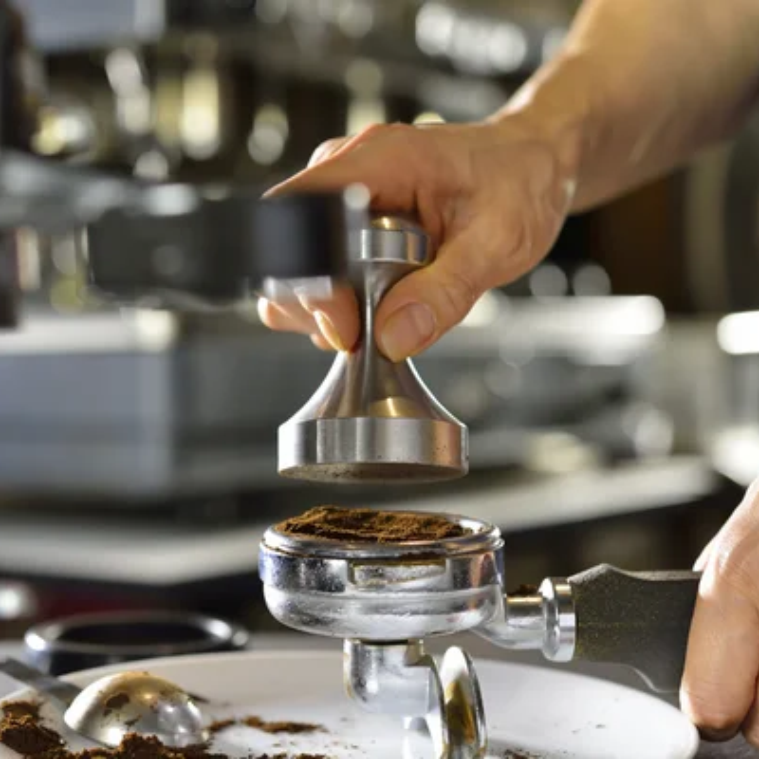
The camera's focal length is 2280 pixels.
| the tamper base span (mm) | 58 |
| longest extent of the metal coffee tamper (mm) | 82 |
